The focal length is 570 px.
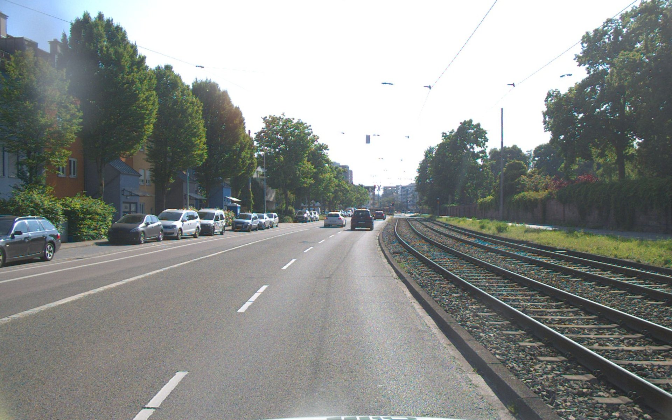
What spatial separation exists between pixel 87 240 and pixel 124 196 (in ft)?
31.0

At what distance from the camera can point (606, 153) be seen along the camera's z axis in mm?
45728

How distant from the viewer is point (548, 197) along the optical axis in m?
46.6

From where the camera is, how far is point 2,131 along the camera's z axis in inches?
1147

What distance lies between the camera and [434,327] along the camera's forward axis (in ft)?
24.8

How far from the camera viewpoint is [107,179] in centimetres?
3846

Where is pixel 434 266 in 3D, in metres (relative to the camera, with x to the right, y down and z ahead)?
(2.50, 1.54, 15.13)

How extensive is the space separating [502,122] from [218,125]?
30.3 m

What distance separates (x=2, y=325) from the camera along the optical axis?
7.39 metres

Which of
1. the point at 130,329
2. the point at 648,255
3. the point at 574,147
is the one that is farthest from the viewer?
the point at 574,147

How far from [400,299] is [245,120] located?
4782 cm

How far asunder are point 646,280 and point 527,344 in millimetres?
7510

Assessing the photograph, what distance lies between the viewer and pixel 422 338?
6.85 meters

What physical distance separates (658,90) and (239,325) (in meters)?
31.8

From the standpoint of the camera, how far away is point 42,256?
19.5 meters

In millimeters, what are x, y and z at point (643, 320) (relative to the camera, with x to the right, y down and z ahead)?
(3997, 1441, 7477)

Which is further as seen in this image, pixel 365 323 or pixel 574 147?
pixel 574 147

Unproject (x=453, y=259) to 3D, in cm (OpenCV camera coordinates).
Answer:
(369, 165, 1855)

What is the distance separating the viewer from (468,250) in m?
22.0

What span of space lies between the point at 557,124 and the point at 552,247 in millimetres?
25625

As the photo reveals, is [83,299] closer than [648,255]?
Yes

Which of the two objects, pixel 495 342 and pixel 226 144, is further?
pixel 226 144

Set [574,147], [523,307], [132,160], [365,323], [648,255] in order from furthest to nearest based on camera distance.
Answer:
[132,160], [574,147], [648,255], [523,307], [365,323]
